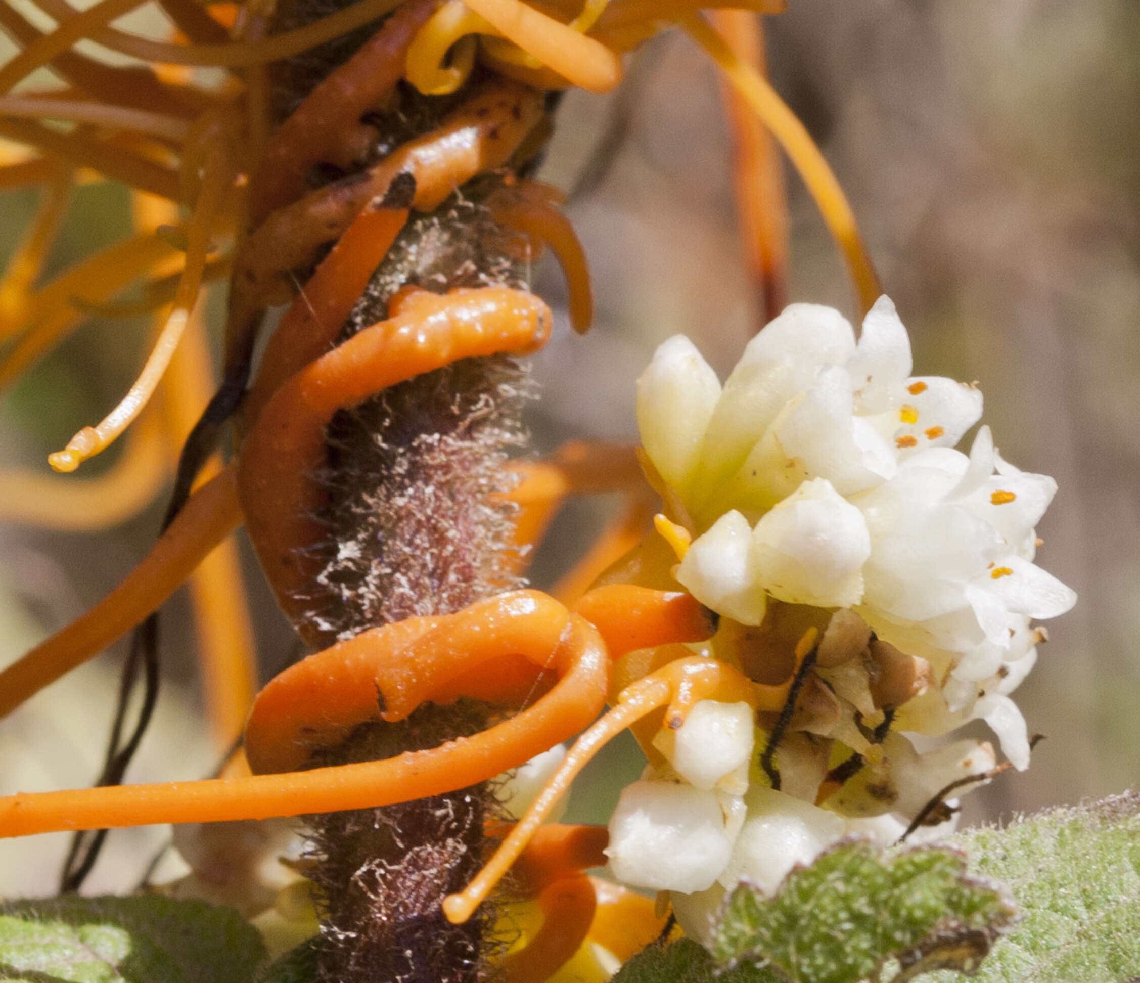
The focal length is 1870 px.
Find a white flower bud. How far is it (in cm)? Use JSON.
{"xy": [676, 408], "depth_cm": 4.0}
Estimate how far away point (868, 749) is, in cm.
3.8
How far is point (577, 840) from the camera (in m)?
0.043
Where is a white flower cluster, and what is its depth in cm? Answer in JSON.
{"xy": [847, 567], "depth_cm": 3.6}
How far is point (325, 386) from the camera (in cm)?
4.1
